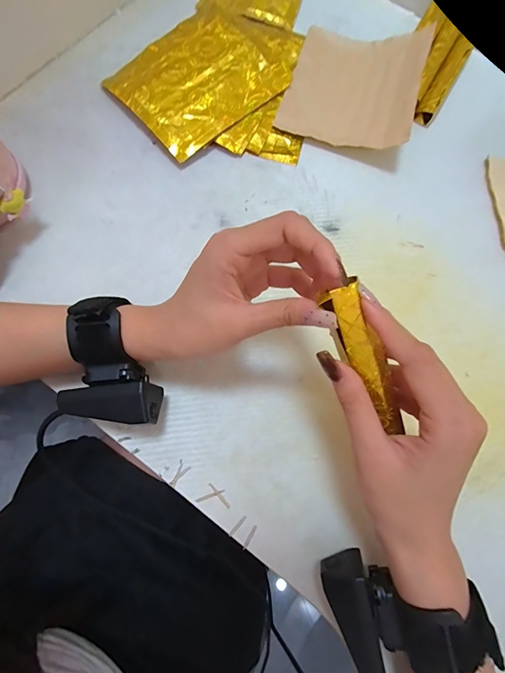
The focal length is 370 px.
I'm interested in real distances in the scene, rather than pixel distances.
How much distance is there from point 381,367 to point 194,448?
162 millimetres

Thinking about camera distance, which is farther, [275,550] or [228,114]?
[228,114]

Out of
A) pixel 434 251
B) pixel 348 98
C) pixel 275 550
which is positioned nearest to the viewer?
pixel 275 550

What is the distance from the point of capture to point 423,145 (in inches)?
15.07

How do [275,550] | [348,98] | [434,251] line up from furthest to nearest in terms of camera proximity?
1. [348,98]
2. [434,251]
3. [275,550]

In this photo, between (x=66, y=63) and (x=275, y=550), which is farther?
(x=66, y=63)

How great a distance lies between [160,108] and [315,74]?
17.1 cm

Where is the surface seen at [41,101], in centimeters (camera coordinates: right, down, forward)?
(-21.7, -24.1, 37.7)

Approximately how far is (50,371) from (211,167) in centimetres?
24.0

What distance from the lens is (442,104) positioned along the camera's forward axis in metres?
0.39

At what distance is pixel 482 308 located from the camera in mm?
339

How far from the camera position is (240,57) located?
0.37 meters

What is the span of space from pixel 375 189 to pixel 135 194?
236 millimetres

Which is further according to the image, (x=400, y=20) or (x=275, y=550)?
(x=400, y=20)

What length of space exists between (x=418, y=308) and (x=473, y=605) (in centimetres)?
21.6

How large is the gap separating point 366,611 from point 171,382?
20.9 cm

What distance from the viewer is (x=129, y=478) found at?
37.3cm

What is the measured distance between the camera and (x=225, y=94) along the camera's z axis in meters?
0.36

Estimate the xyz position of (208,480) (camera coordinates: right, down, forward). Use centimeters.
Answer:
(-3.5, 11.3, 28.9)

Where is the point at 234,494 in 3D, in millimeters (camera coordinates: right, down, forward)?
(-14, 123, 287)

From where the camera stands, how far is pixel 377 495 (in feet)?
0.67

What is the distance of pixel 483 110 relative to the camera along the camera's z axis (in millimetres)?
393

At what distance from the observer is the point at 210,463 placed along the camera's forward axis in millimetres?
293
